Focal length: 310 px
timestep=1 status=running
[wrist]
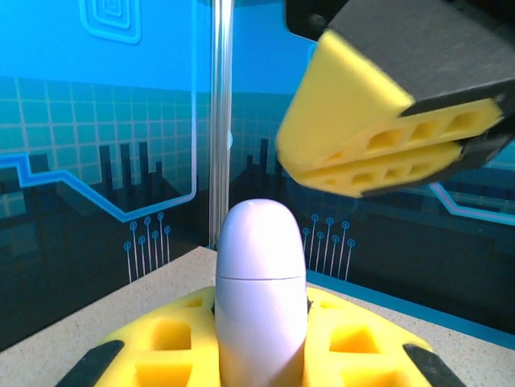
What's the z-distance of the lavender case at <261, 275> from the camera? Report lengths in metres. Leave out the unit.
0.064
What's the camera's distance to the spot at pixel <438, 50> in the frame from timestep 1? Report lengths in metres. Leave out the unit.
0.082
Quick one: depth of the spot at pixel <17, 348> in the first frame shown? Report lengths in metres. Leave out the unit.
0.482
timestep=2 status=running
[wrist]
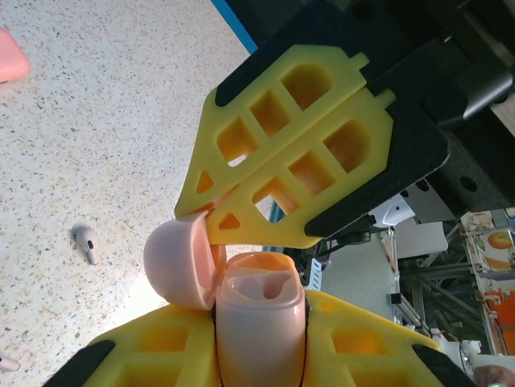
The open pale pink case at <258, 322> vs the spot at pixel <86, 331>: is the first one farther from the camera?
No
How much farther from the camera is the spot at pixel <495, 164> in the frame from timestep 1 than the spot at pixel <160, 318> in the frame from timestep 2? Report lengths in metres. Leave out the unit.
0.465
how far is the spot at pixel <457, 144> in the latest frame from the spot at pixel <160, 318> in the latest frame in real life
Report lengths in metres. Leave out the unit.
0.097
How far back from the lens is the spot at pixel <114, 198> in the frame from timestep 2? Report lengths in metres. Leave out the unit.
0.307
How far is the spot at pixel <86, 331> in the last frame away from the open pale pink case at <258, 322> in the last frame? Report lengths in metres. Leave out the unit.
0.253
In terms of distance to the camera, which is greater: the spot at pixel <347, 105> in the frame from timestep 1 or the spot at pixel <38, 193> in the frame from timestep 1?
spot at pixel <38, 193> in the frame from timestep 1
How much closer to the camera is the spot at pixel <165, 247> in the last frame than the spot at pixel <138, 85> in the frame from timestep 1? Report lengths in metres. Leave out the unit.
0.535
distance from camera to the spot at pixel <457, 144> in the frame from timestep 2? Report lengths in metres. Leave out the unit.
0.094
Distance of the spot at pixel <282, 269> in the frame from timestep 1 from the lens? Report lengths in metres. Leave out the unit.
0.065
